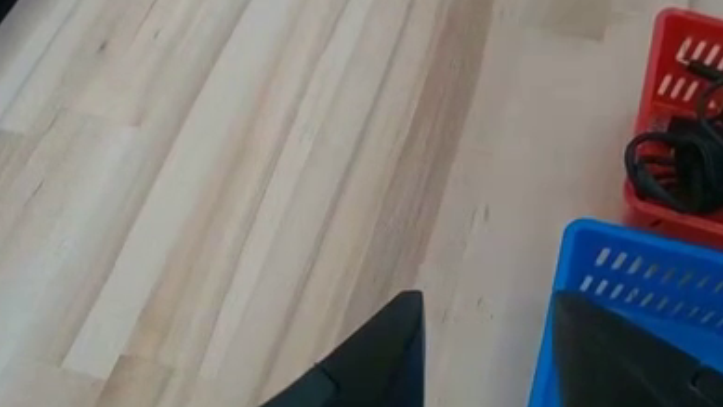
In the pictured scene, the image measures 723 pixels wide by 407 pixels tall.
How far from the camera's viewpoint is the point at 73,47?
0.37 meters

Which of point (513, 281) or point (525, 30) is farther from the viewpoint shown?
point (525, 30)

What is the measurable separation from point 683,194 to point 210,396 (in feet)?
0.73

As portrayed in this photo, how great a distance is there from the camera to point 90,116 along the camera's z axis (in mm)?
344

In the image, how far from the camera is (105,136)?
0.34m

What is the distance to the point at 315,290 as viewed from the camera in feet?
0.95

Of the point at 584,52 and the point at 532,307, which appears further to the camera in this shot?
the point at 584,52

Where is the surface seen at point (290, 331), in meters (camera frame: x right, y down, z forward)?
(-0.032, 0.059, 0.282)

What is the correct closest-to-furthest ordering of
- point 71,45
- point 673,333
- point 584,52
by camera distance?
point 673,333, point 584,52, point 71,45

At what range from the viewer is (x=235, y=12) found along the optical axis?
0.37 meters

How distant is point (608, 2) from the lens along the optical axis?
353mm

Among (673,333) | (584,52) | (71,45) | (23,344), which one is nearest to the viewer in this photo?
(673,333)

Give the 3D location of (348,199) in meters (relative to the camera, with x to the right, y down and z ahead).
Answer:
(-0.006, -0.002, 0.309)

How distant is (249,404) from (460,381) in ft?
0.30

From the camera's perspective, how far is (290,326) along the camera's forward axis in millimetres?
283

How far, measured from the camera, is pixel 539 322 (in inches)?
10.74

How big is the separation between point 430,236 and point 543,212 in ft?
0.19

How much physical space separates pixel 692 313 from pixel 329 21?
0.25m

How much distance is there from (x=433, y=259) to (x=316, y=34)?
154 millimetres

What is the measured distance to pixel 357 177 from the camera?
1.031ft

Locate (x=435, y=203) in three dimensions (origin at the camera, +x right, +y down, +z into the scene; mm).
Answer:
(38, 0, 304)

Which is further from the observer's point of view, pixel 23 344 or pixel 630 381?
pixel 23 344

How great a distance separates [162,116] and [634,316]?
26.4cm
